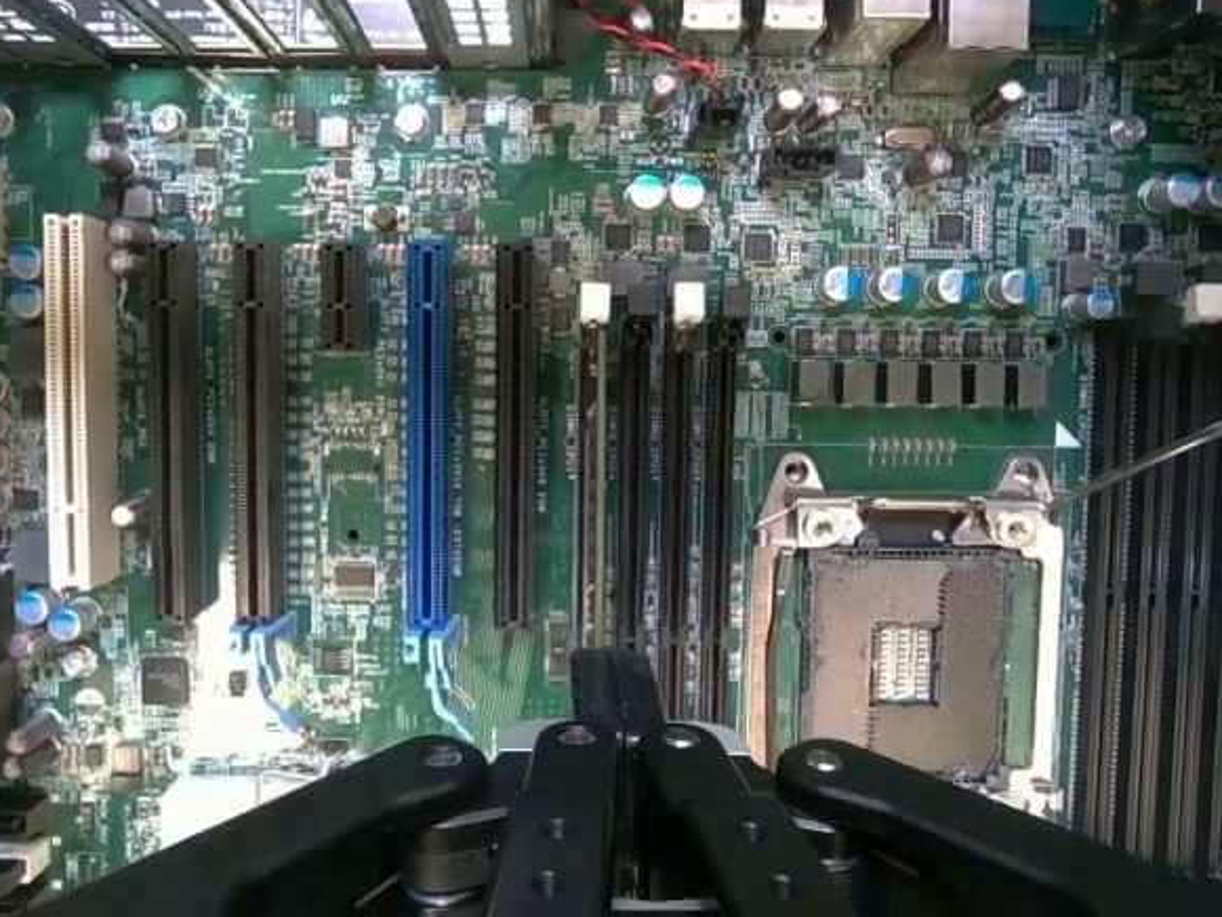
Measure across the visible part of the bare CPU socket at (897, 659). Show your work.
Physical size ≈ 4.8 cm
Opposite edges: (806, 656), (1001, 664)
Size in pixels = √((1001 − 806)² + (664 − 656)²) = 195 px
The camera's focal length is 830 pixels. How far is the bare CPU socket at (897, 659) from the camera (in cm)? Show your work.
Depth = focal length × physical size ÷ size in pixels = 830 × 4.8 ÷ 195 = 20.4 cm
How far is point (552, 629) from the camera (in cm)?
20.4
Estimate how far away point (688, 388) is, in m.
0.197
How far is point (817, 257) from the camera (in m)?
0.198
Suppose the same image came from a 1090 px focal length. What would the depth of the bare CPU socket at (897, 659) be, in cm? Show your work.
Depth = focal length × physical size ÷ size in pixels = 1090 × 4.8 ÷ 195 = 26.8 cm
